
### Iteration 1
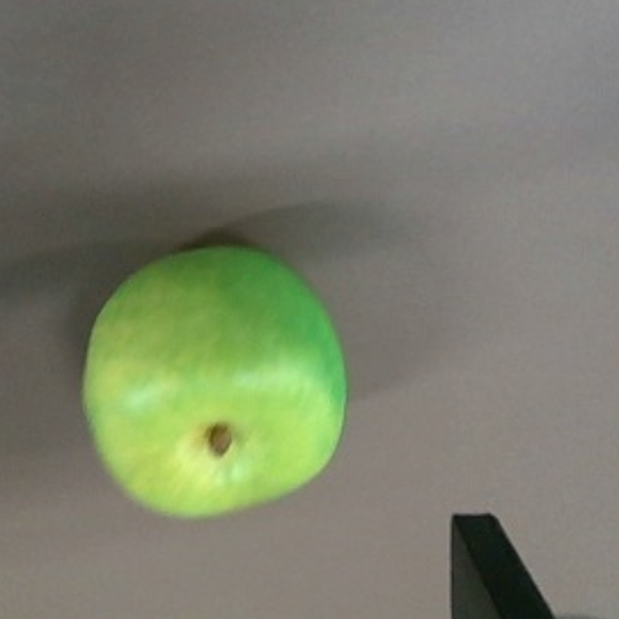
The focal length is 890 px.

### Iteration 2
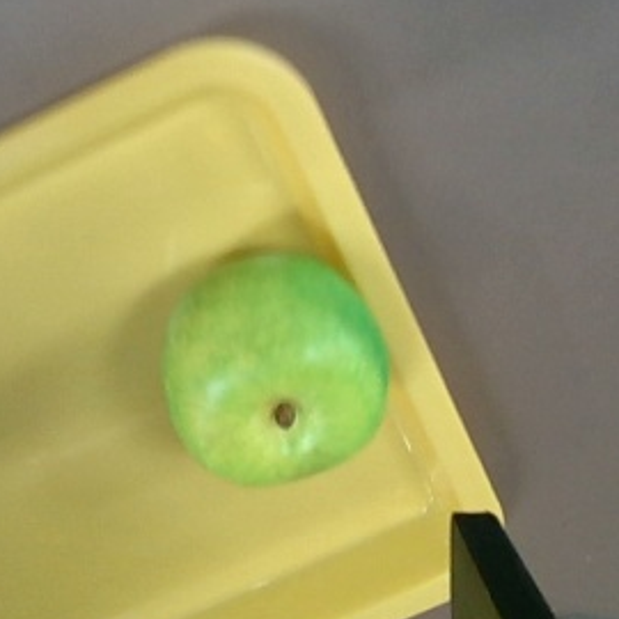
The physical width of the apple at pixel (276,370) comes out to 8.1 cm.
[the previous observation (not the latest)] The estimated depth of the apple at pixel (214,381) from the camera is 25.7 cm.
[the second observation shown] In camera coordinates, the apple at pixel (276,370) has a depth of 30.7 cm.
